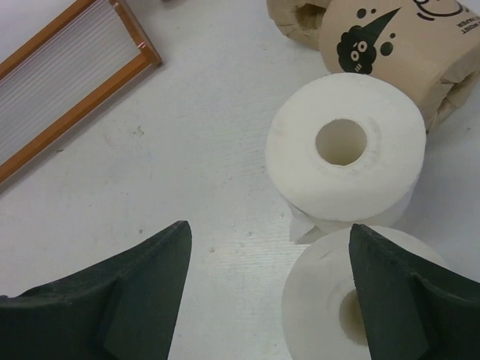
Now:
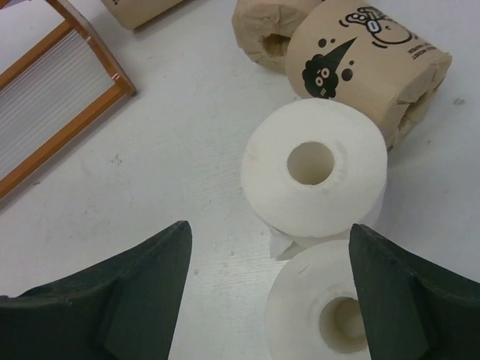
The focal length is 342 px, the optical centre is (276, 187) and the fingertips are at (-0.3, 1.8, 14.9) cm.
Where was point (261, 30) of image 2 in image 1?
[295, 0]
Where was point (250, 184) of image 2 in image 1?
[275, 162]
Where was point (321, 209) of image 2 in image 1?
[349, 192]
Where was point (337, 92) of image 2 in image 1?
[374, 68]
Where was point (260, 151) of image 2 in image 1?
[286, 127]
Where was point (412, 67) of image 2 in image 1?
[461, 42]
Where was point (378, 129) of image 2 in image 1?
[418, 108]
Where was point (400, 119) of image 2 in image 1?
[441, 101]
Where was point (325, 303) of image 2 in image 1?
[346, 291]
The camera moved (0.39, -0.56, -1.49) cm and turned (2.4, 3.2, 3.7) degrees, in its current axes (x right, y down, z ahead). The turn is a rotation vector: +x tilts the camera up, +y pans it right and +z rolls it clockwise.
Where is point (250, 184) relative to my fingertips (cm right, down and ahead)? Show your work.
Match in image 1: (275, 162)
Lens distortion: small
Corrected for the turn = (275, 162) rotated by (-2.4, -3.2, -3.7) degrees = (255, 177)
Parallax in y = 177 - 184 = -7 px, too small to triangulate
Estimated depth ≈ 26.0 cm
Right of the camera = (x - centre x) × depth / focal length = (250 - 276) × 26.0 / 342 = -2.0 cm
Down from the camera = (y - centre y) × depth / focal length = (184 - 187) × 26.0 / 342 = -0.2 cm
From the fingertips = (right, down, depth) - fingertips = (-2.0, -0.2, 26.0) - (-0.3, 1.8, 14.9) = (-1.7, -2.0, 11.1) cm
Between the fingers? no
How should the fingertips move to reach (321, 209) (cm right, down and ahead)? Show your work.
Match in image 1: (349, 192)
Lens distortion: small
Corrected for the turn = (349, 192) rotated by (-2.4, -3.2, -3.7) degrees = (330, 202)
Parallax in x = 330 - 321 = 9 px, too small to triangulate
Estimated depth ≈ 24.1 cm
Right of the camera = (x - centre x) × depth / focal length = (321 - 276) × 24.1 / 342 = 3.2 cm
Down from the camera = (y - centre y) × depth / focal length = (209 - 187) × 24.1 / 342 = 1.6 cm
From the fingertips = (right, down, depth) - fingertips = (3.2, 1.6, 24.1) - (-0.3, 1.8, 14.9) = (3.5, -0.2, 9.2) cm
Between the fingers? no
